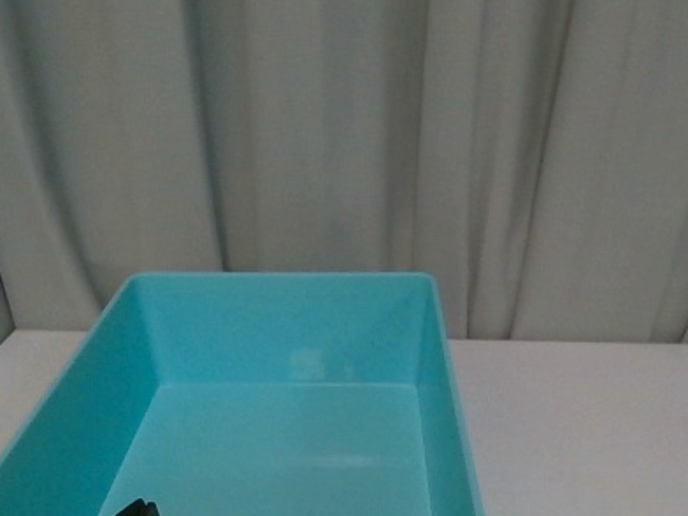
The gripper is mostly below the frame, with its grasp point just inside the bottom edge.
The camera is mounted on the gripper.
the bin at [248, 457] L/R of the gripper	left
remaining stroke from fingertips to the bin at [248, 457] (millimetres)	323
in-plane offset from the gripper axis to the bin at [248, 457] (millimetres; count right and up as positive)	(-94, -243)
